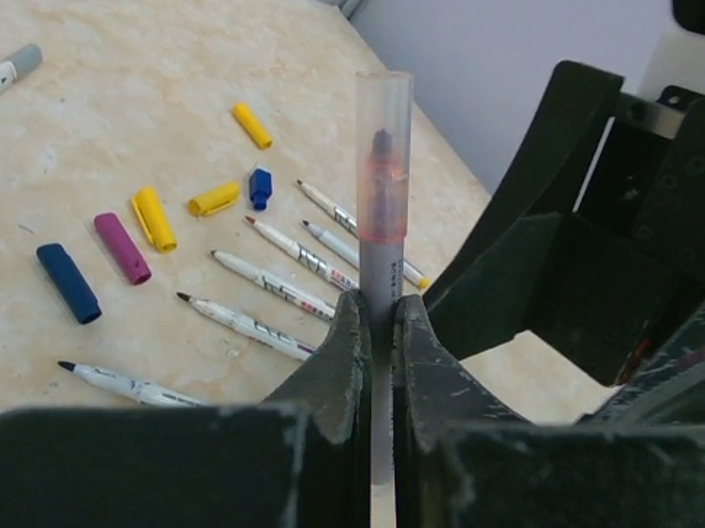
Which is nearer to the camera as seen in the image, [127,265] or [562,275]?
[562,275]

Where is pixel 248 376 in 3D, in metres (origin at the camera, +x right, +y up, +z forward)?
(-0.055, -0.060, 0.312)

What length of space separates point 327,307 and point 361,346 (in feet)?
0.872

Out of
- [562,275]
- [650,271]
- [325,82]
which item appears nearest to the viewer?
[650,271]

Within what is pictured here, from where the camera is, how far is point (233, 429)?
0.035m

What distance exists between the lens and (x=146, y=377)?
277 millimetres

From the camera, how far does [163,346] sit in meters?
0.293

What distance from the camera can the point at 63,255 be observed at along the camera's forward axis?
0.916 feet

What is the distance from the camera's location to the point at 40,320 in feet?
0.864

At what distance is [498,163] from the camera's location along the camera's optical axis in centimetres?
73.2

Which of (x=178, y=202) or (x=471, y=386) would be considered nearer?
(x=471, y=386)

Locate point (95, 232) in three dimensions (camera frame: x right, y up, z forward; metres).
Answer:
(-0.137, 0.017, 0.310)

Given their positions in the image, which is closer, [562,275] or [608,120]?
[608,120]

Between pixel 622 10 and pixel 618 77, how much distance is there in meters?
0.544

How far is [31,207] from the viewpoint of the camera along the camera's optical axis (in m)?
0.296

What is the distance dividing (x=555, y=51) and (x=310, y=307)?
0.495 meters

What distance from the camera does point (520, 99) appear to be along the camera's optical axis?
70.0 centimetres

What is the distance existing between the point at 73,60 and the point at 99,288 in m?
0.188

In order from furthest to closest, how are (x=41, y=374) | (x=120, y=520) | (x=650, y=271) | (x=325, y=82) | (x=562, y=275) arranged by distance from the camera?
1. (x=325, y=82)
2. (x=41, y=374)
3. (x=562, y=275)
4. (x=650, y=271)
5. (x=120, y=520)

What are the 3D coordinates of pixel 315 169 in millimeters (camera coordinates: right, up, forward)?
(-31, 81, 483)

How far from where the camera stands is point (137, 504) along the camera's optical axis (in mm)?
33

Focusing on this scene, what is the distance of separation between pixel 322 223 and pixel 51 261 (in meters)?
0.206

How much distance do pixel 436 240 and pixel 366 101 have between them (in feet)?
1.367
